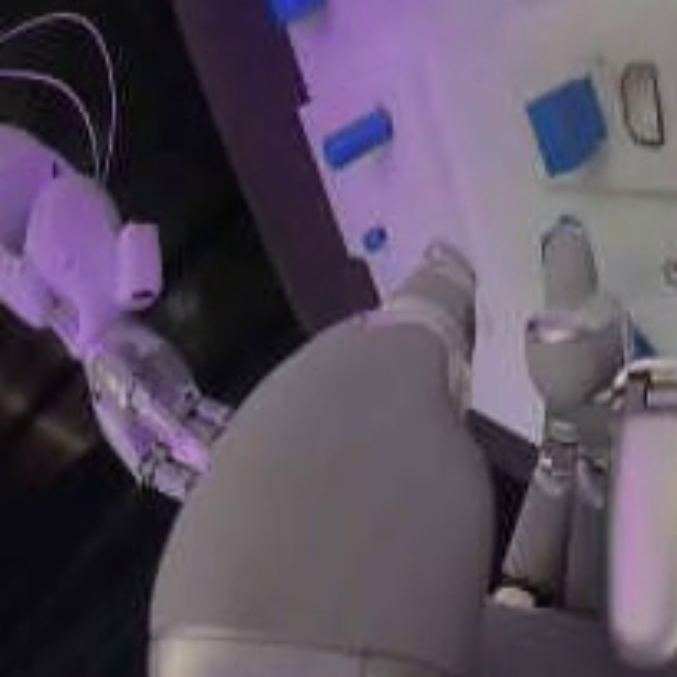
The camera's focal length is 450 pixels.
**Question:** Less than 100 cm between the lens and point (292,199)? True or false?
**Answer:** true

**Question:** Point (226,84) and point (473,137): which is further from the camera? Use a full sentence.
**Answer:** Of point (226,84) and point (473,137), the one sitting further away is point (226,84).

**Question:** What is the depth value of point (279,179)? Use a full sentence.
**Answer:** Point (279,179) sits 48.4 cm from the camera.

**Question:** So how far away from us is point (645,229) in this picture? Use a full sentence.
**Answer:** Point (645,229) sits 14.0 cm from the camera.

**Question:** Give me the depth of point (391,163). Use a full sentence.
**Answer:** Point (391,163) appears at a camera distance of 26.3 cm.

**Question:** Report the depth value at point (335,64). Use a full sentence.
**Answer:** From the viewpoint of this photo, point (335,64) is 27.7 cm away.

